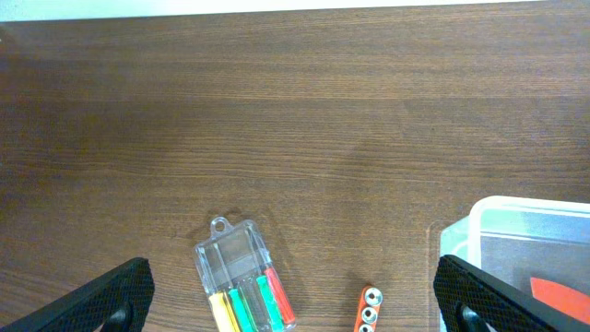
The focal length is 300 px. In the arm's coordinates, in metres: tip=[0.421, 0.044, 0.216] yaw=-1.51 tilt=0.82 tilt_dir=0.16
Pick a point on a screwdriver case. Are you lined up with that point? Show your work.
Screwdriver case: at (249, 301)
Where the gripper would land if lowered vertically: (318, 278)
Error right in the image: about -0.069 m
Error up in the image: about -0.022 m
Image right, in the arm's axes = (cos(yaw), sin(yaw)) = (cos(-1.51), sin(-1.51)) = (0.061, -0.998)
Image up, in the arm's axes = (-sin(yaw), cos(yaw)) = (0.998, 0.061)
Move = error right * image right + error up * image up = -0.069 * (0.061, -0.998) + (-0.022) * (0.998, 0.061) = (-0.026, 0.068) m
Target = tip + move = (0.421, 0.044) + (-0.026, 0.068) = (0.395, 0.112) m
Length of the move = sqrt((-0.026)^2 + 0.068^2) = 0.073 m
Lined up (within 0.02 m)? 0.073 >= 0.02, so no
